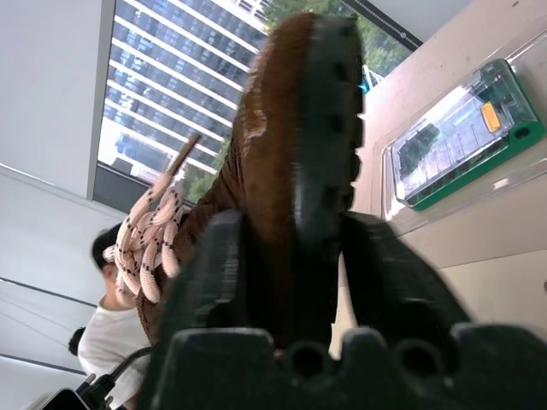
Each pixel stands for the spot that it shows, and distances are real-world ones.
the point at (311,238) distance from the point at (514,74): 34.6 centimetres
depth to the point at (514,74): 31.6 centimetres
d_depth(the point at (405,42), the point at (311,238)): 72.4 centimetres
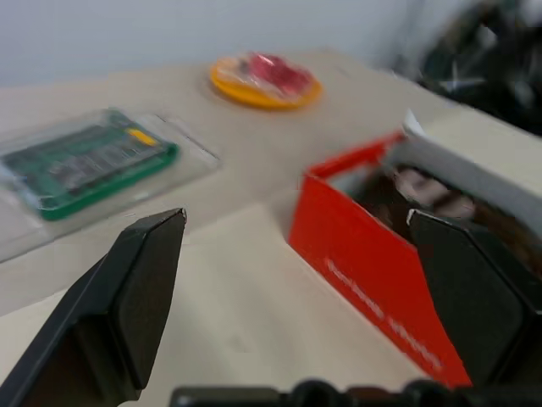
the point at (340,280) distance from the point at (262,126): 26.8 centimetres
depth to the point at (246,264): 28.1 centimetres
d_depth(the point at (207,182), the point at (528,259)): 10.9 centimetres
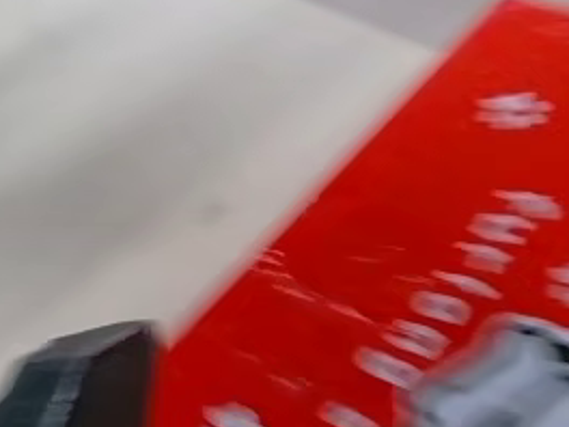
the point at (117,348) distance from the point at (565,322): 9.6 centimetres
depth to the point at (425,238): 17.6 centimetres
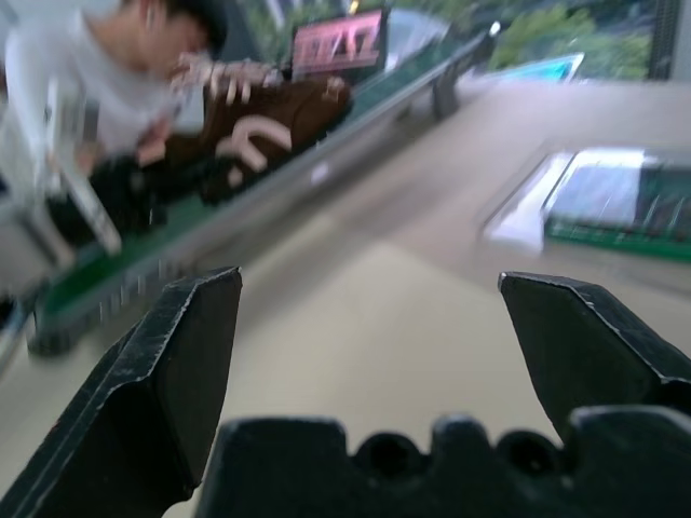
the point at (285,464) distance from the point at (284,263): 41.2 centimetres
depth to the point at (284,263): 45.4 centimetres
